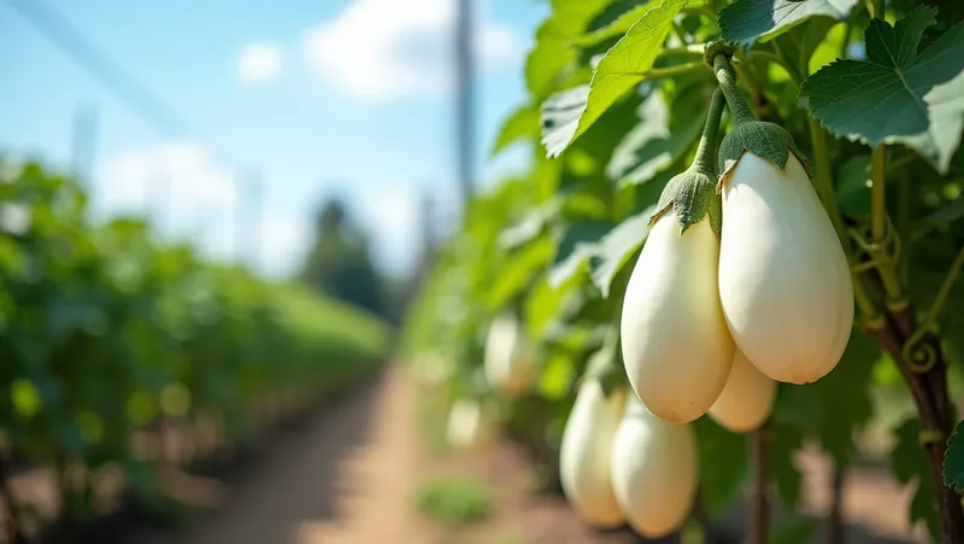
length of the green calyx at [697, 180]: 88 mm
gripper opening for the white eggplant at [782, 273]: 72 mm
